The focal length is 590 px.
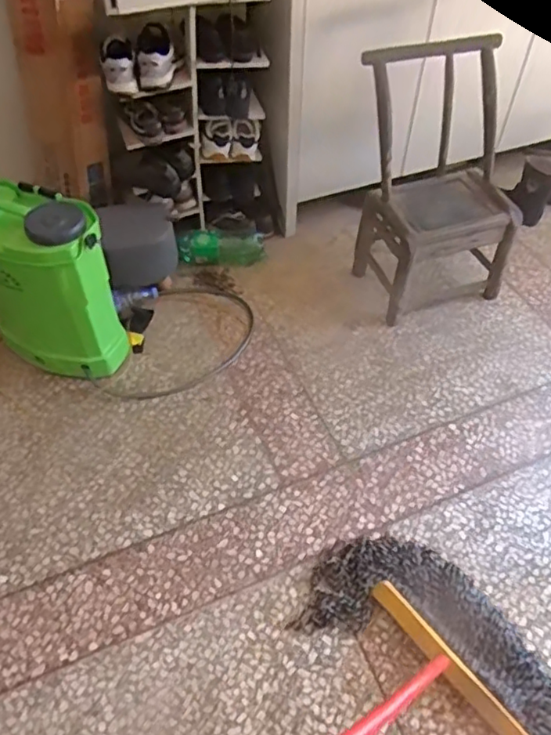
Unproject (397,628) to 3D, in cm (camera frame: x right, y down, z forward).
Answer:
(23.9, 51.3, 115.8)

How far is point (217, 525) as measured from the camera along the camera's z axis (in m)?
1.293

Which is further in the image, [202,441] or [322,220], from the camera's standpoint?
[322,220]

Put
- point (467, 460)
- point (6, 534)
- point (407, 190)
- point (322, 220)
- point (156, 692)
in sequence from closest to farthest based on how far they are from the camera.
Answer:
point (156, 692) < point (6, 534) < point (467, 460) < point (407, 190) < point (322, 220)

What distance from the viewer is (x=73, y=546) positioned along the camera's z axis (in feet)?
4.120

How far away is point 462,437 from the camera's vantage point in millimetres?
1443

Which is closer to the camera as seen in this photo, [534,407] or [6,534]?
[6,534]

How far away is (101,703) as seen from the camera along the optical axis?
3.531 feet

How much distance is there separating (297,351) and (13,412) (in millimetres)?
733

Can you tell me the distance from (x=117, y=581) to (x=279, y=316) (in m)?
0.811

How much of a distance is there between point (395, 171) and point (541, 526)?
1.117m

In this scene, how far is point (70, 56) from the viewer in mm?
1318

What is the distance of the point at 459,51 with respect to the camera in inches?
57.65

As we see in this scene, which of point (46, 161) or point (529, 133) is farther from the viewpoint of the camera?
point (529, 133)

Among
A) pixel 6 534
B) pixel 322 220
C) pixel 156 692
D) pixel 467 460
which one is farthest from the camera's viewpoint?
pixel 322 220

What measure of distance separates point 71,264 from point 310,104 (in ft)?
2.586

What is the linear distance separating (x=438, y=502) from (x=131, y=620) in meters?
0.704

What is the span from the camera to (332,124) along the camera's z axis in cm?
163.8

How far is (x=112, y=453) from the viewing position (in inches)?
54.63

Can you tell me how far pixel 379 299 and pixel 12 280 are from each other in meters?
0.970

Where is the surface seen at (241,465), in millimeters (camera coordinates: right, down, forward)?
(-80, 228, 1382)

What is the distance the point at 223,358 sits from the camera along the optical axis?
5.132 feet

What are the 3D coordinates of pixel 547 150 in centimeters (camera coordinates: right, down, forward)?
(89.3, -71.0, 193.6)
